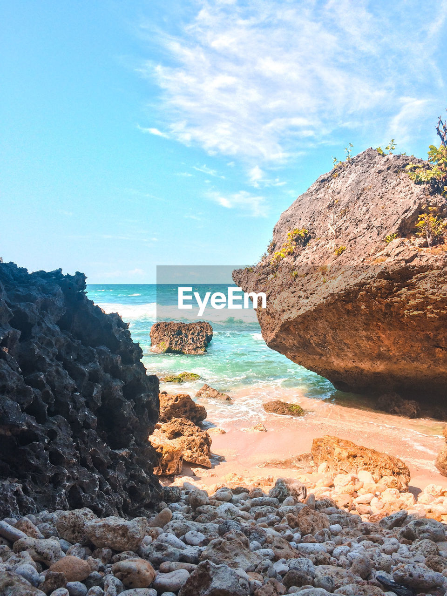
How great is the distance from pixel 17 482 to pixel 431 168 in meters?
11.2

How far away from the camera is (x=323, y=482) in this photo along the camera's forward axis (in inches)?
236

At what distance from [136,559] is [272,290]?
9.71 metres

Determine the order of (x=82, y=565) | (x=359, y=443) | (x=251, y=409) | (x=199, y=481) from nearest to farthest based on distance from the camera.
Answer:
(x=82, y=565) → (x=199, y=481) → (x=359, y=443) → (x=251, y=409)

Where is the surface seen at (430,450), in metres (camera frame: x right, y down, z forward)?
(4.44, 3.28, 8.30)

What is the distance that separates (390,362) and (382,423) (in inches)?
65.8

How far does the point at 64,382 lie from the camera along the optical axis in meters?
3.96

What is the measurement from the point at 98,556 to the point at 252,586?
1.11 m

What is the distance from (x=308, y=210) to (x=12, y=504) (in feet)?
38.9

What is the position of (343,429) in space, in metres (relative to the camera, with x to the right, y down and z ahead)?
(3.08, 3.35, 9.87)

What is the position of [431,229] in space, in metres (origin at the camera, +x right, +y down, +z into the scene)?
(4.89, -1.60, 9.07)

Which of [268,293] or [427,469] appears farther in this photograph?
[268,293]

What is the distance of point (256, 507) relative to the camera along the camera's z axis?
16.0ft

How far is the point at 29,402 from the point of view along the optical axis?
11.4 feet

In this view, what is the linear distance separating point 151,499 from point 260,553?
180cm

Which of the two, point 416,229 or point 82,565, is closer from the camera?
point 82,565

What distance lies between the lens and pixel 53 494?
331 centimetres

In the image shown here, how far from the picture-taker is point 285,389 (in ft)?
46.8

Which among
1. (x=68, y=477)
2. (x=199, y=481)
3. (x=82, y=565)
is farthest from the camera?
(x=199, y=481)

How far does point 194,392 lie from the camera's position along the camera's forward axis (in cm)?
1413

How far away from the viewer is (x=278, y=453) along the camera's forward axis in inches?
334

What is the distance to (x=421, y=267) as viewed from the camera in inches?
319

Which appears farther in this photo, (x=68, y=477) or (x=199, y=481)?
(x=199, y=481)
